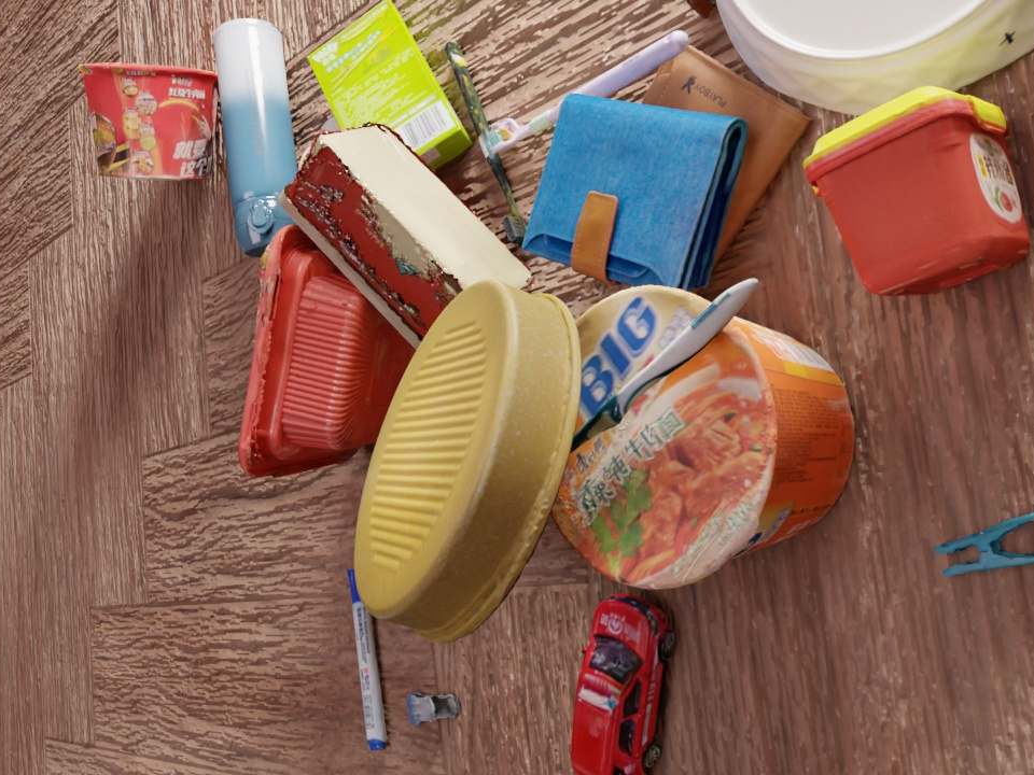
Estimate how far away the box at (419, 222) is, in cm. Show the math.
Edges: (279, 198), (531, 281)
Real size parallel to the image plane ≈ 18.2 cm
Size in the image = √((531 - 279)² + (281 - 198)²) = 265 px
Focal length ≈ 990 px
Depth = focal length × real size / size in the image = 990 × 18.2 / 265 = 68.0 cm
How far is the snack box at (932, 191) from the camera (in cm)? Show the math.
Edges: (829, 212), (1008, 123)
Real size parallel to the image plane ≈ 9.3 cm
Size in the image = √((1008 - 829)² + (212 - 123)²) = 200 px
Depth = focal length × real size / size in the image = 990 × 9.3 / 200 = 46.0 cm
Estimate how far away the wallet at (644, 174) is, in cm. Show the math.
Edges: (660, 106), (611, 281)
Real size parallel to the image plane ≈ 10.7 cm
Size in the image = √((660 - 611)² + (281 - 106)²) = 182 px
Depth = focal length × real size / size in the image = 990 × 10.7 / 182 = 58.2 cm
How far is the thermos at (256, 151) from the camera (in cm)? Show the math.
Edges: (236, 19), (262, 253)
Real size parallel to the image plane ≈ 21.7 cm
Size in the image = √((262 - 236)² + (253 - 19)²) = 235 px
Depth = focal length × real size / size in the image = 990 × 21.7 / 235 = 91.4 cm
